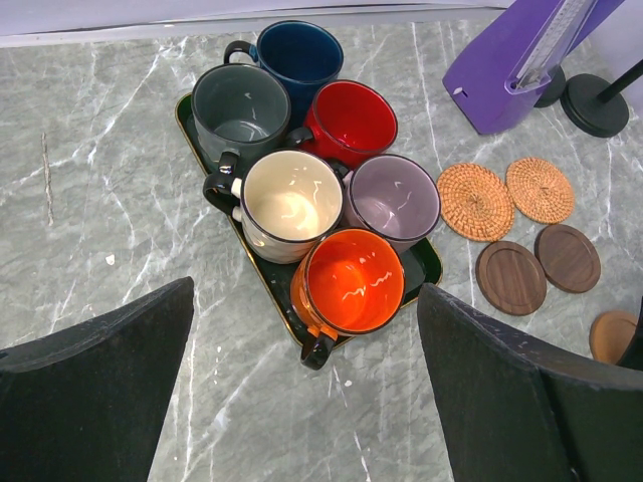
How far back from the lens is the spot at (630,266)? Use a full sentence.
The camera is separated from the spot at (630,266) by 50.6 cm.
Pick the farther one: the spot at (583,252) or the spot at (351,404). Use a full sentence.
From the camera's viewpoint, the farther of the spot at (583,252) and the spot at (351,404) is the spot at (583,252).
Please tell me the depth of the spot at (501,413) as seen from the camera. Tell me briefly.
The scene depth at the spot at (501,413) is 7.9 cm.
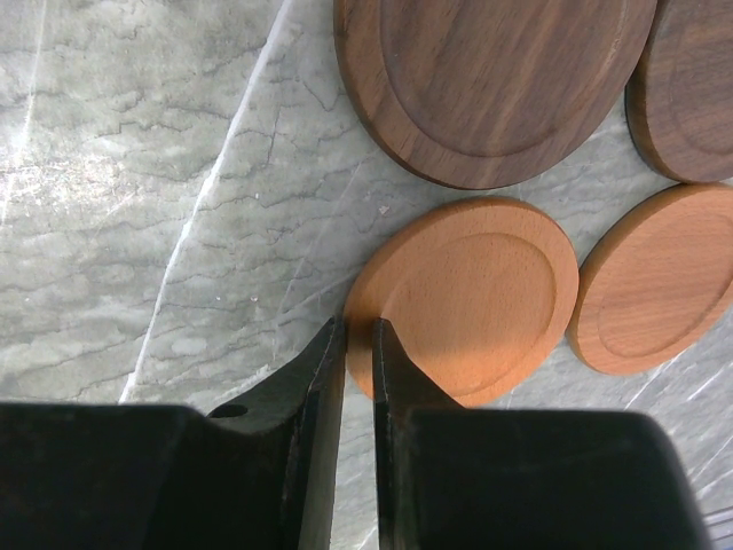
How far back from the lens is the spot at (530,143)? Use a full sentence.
The camera is separated from the spot at (530,143) by 13.2 cm.
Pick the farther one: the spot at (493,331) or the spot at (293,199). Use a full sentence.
From the camera's viewpoint, the farther of the spot at (493,331) and the spot at (293,199) is the spot at (493,331).
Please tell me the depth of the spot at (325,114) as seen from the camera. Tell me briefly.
The scene depth at the spot at (325,114) is 11.8 cm.
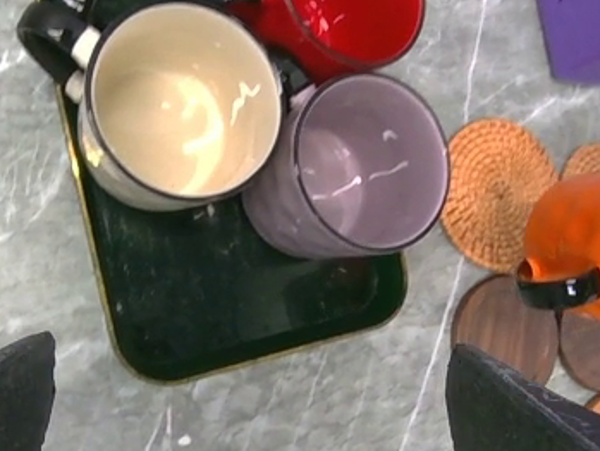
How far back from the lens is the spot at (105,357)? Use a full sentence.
The camera is separated from the spot at (105,357) by 35.6 cm.
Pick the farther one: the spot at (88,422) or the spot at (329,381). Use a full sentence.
From the camera's viewpoint, the farther of the spot at (88,422) and the spot at (329,381) is the spot at (329,381).
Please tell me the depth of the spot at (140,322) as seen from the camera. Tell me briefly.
The scene depth at the spot at (140,322) is 36.3 cm.
